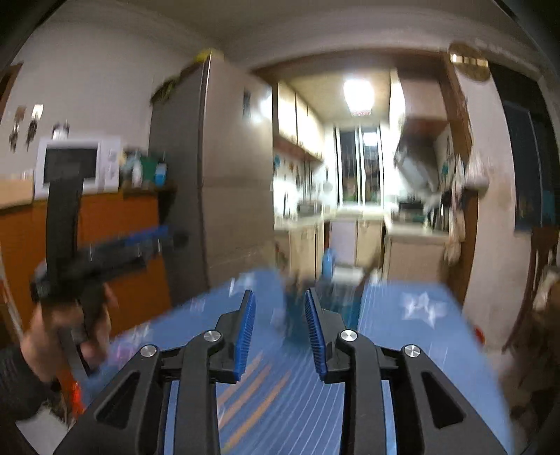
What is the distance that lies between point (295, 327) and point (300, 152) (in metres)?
2.683

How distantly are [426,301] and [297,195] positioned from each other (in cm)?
294.3

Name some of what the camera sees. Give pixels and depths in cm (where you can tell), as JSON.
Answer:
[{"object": "white microwave", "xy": [75, 166]}, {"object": "orange-brown cabinet", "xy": [123, 224], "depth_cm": 77.2}, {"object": "refrigerator", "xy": [217, 175], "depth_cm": 93.9}]

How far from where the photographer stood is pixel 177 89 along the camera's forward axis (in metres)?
0.928

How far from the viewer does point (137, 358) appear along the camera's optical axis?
2.30 inches

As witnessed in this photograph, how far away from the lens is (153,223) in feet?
3.031

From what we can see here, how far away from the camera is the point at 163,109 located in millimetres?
1023

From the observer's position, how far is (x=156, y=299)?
3.087ft

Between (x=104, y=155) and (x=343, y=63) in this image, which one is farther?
(x=343, y=63)

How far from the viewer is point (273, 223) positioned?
137.3cm

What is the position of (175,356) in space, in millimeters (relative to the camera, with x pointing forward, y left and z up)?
(69, 41, -47)

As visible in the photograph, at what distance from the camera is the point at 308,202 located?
3219mm

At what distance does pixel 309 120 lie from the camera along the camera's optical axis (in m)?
2.596

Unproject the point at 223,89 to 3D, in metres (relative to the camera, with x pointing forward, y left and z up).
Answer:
(0.877, 0.280, 0.752)

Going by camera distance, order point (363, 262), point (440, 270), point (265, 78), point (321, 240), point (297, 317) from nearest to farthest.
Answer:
1. point (297, 317)
2. point (440, 270)
3. point (265, 78)
4. point (321, 240)
5. point (363, 262)

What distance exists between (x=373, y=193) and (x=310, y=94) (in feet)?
6.159

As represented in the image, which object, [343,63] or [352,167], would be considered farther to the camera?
[352,167]

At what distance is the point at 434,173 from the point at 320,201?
2042mm
